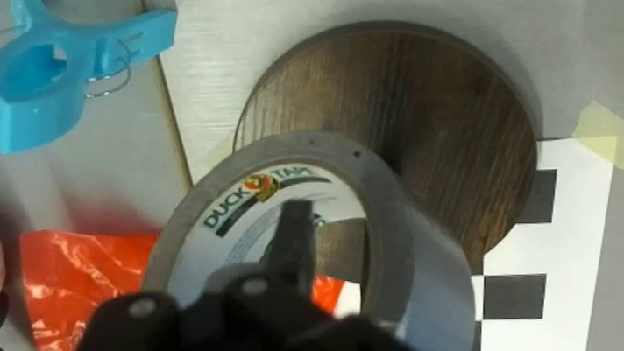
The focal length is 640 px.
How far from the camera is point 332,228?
1.275ft

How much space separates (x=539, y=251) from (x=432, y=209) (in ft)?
0.270

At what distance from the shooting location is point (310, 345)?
0.309ft

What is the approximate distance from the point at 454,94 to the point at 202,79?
0.454 ft

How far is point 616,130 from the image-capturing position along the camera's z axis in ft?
1.140

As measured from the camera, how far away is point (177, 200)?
1.323 feet

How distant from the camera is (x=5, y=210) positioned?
419 mm

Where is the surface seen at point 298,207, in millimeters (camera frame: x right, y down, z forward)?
(-3, 7, 149)

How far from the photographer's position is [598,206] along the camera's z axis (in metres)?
0.377

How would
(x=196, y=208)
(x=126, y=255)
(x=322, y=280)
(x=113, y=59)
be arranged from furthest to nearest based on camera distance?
1. (x=322, y=280)
2. (x=126, y=255)
3. (x=113, y=59)
4. (x=196, y=208)

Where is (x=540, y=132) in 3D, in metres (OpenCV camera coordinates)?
(0.129, -0.024, 0.354)

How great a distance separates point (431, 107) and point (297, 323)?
0.249 meters

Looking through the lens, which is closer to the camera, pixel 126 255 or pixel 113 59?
pixel 113 59

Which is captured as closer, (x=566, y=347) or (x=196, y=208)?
(x=196, y=208)

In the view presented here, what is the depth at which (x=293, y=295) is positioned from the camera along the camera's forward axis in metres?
0.115

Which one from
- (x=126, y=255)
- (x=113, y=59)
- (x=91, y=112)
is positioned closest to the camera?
(x=113, y=59)

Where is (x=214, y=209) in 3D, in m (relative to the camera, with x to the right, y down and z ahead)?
(-0.033, 0.012, 0.225)

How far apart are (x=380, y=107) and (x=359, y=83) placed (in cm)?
1.8

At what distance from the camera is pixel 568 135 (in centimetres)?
35.2

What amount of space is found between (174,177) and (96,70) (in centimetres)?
11.1

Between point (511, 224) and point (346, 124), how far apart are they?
116 mm

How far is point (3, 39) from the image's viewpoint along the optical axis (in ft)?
1.153

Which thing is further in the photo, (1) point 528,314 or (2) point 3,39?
(1) point 528,314
